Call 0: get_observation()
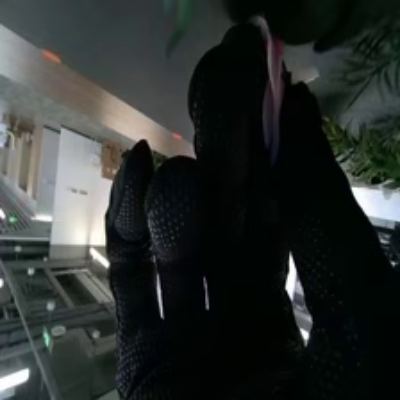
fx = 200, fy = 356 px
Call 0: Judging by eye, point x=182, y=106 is 0.194 meters from the camera.
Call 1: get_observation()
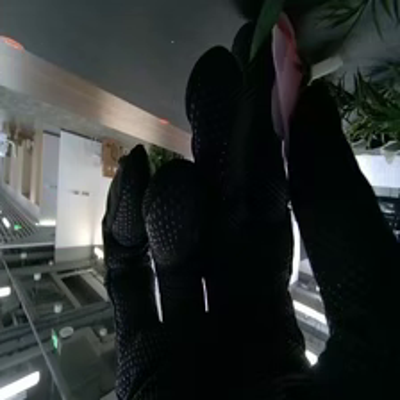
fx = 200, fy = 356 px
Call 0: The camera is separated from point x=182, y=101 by 0.186 meters.
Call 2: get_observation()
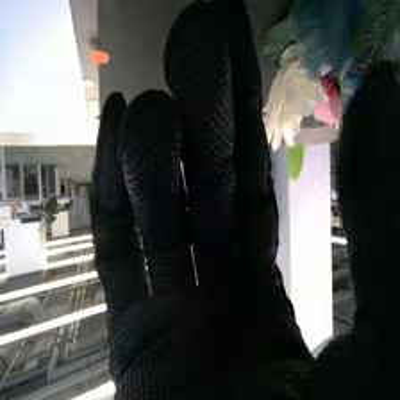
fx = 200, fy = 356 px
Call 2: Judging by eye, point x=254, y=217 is 0.091 meters from the camera.
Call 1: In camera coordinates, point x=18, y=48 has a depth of 0.148 meters.
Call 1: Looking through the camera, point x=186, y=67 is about 0.150 meters away.
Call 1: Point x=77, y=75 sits 0.176 meters from the camera.
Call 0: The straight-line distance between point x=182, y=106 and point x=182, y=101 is 0.008 meters.
